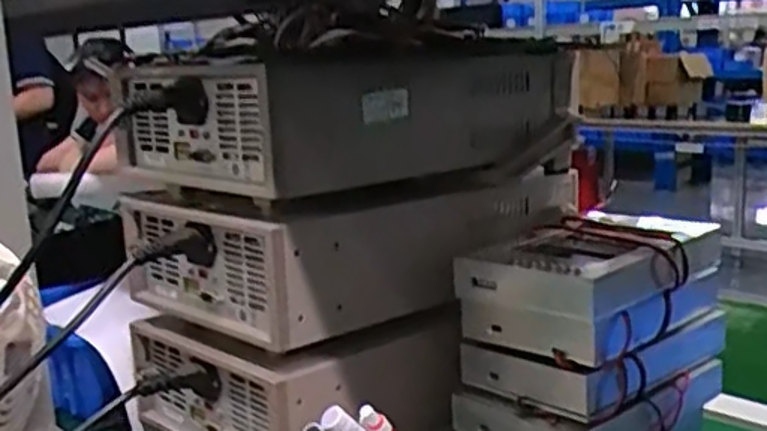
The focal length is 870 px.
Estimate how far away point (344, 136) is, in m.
0.664
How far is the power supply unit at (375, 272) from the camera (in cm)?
73.2
